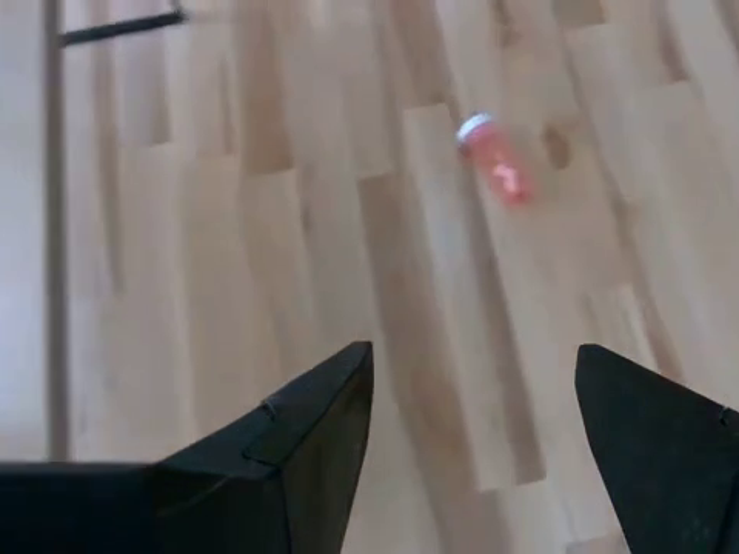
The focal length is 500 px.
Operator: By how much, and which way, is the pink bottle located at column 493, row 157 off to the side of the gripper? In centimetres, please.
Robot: I'd say 2.9 centimetres right.
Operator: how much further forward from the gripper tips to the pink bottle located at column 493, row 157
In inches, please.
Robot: Close to 11.0 inches.
